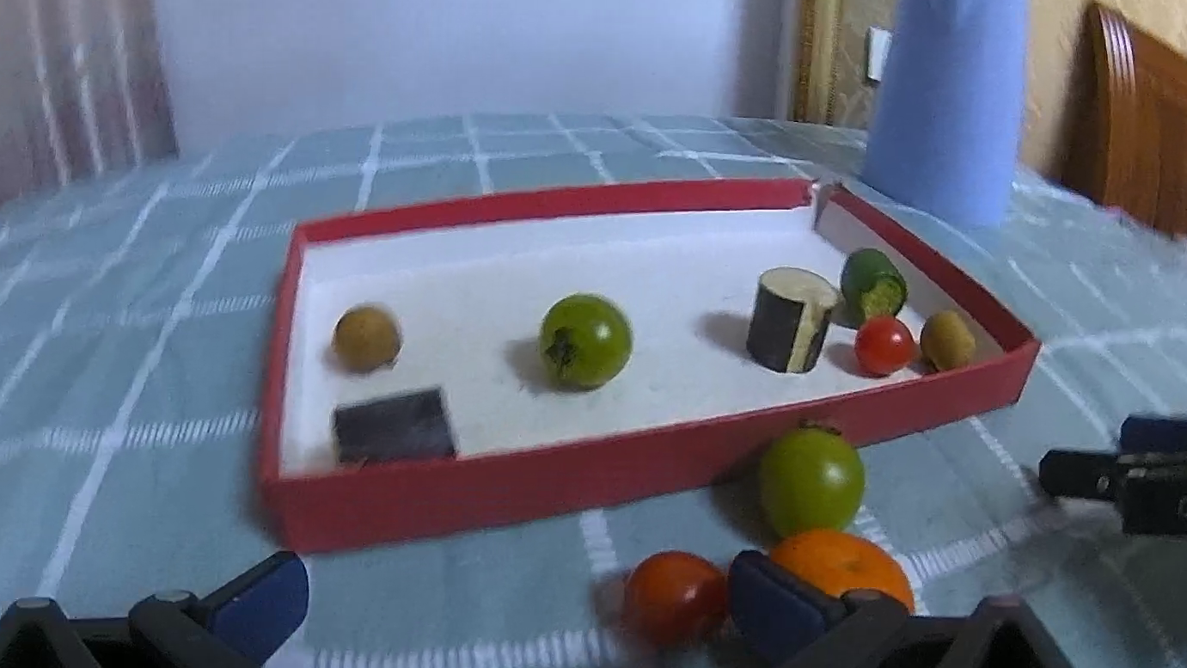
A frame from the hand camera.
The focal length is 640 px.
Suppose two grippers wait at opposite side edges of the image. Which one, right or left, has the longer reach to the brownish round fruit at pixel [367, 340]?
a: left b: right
b: right
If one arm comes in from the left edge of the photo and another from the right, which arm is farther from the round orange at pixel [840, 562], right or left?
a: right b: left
b: left
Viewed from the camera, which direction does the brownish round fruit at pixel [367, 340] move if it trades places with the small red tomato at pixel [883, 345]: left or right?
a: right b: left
a: right
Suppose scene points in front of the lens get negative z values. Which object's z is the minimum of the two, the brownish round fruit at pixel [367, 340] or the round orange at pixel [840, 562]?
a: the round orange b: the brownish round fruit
b: the brownish round fruit
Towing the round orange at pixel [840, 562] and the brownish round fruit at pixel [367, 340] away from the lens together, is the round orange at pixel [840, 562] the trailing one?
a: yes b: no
a: yes
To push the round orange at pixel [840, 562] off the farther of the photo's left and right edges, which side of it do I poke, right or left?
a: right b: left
a: right
